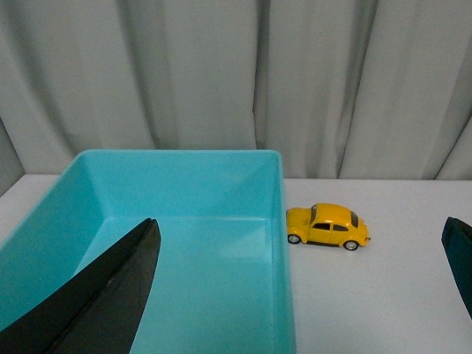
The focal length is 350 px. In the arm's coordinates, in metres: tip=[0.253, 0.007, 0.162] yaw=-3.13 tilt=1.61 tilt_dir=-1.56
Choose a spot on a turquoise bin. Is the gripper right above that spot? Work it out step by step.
Turquoise bin: at (172, 231)
Where the gripper would land: below the image
Gap right in the image ≈ -0.121 m
Gap up in the image ≈ 0.266 m
Image right, in the arm's axes = (cos(yaw), sin(yaw)) = (cos(-3.13), sin(-3.13)) = (-1.000, -0.012)
Image up, in the arm's axes = (-sin(yaw), cos(yaw)) = (0.012, -1.000)
Move = gap right × image right + gap up × image up = -0.121 × (-1.000, -0.012) + 0.266 × (0.012, -1.000) = (0.124, -0.265) m
Target = tip + move = (0.253, 0.007) + (0.124, -0.265) = (0.377, -0.258) m
Distance to move = √(0.124² + (-0.265)²) = 0.293 m
Lined up (within 0.02 m)? 0.293 ≥ 0.02, so no
